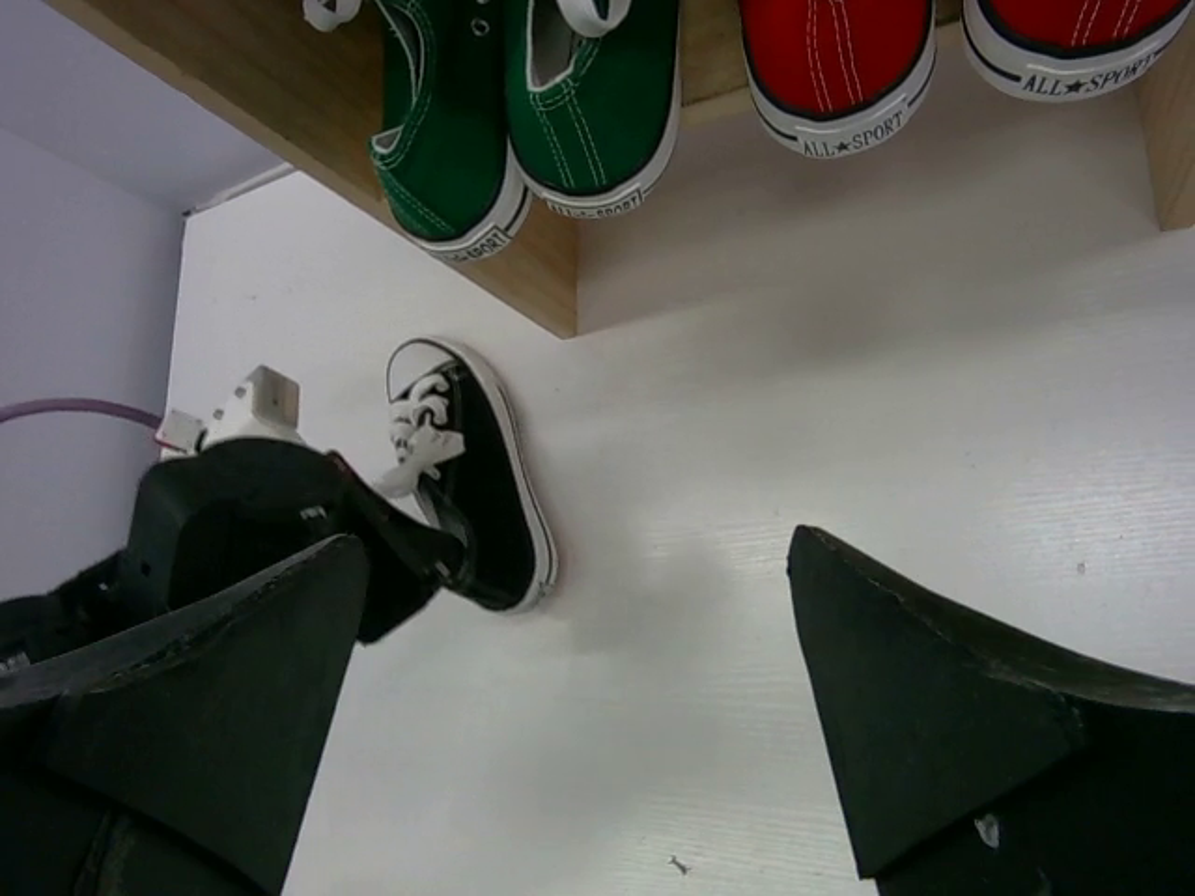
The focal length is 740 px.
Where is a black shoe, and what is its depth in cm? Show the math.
Position in the image: (454, 434)
Edges: (402, 496), (521, 459)
Size in the image = sqrt((521 - 402)^2 + (496 - 459)^2) = 125 px
Actual size ≈ 9.1 cm
Depth = focal length * actual size / size in the image = 740 * 9.1 / 125 = 53.9 cm
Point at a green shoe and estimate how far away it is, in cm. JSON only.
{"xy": [590, 101], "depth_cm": 24.6}
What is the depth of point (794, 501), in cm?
46.6
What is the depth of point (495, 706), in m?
0.535
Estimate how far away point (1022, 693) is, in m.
0.069
